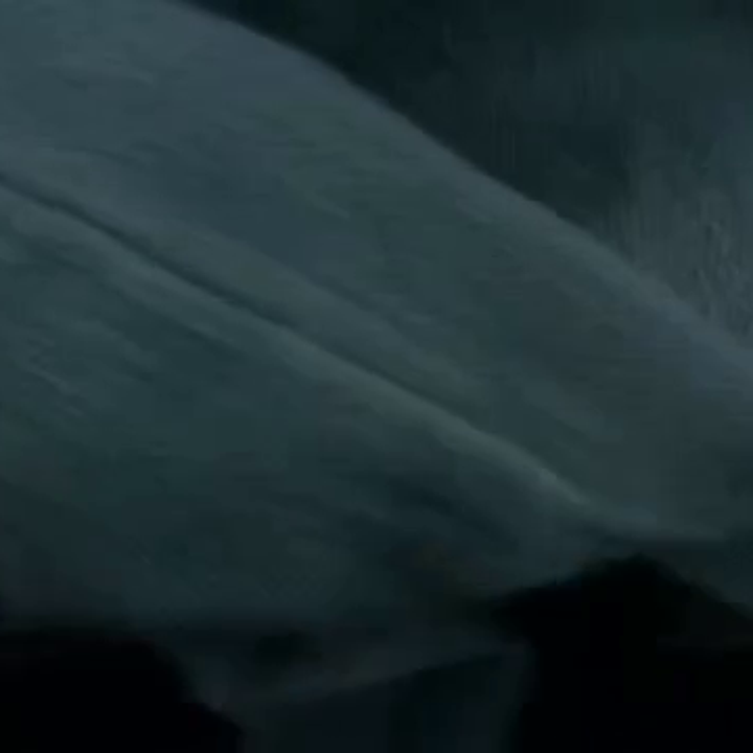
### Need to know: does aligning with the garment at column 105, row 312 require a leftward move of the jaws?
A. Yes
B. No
A.

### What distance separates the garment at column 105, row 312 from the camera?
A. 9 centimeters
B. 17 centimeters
A.

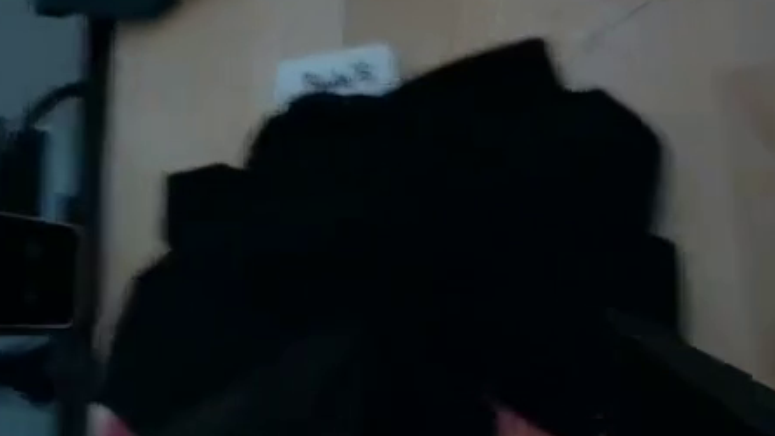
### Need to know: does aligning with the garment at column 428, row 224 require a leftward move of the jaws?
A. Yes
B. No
A.

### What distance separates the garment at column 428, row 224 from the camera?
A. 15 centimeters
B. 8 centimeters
A.

